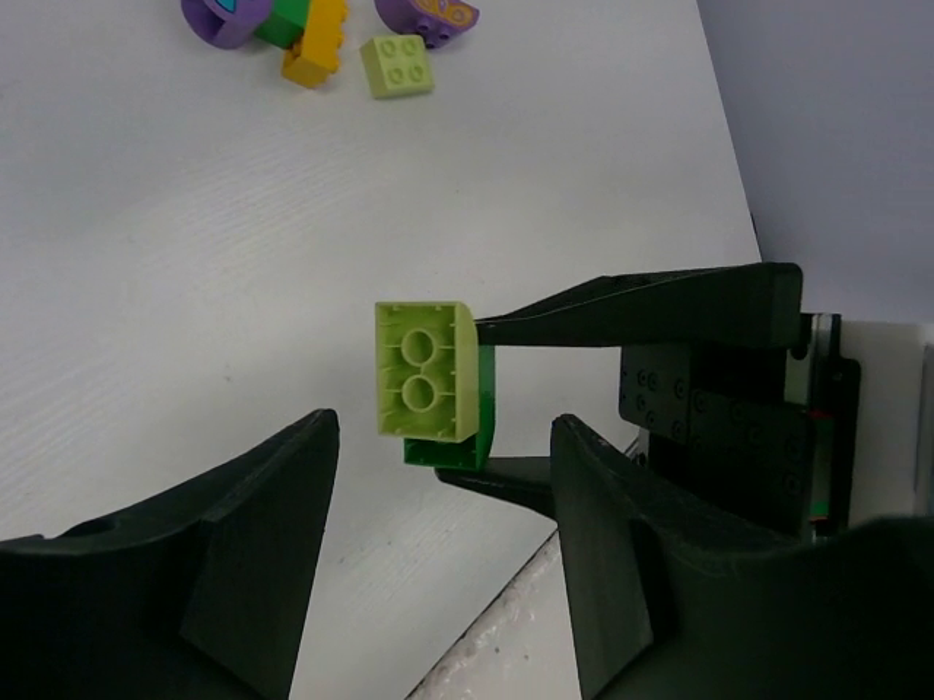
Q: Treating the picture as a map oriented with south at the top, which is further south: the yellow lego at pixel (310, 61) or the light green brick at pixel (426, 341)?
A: The yellow lego.
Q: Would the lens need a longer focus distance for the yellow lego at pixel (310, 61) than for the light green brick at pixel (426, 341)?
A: Yes.
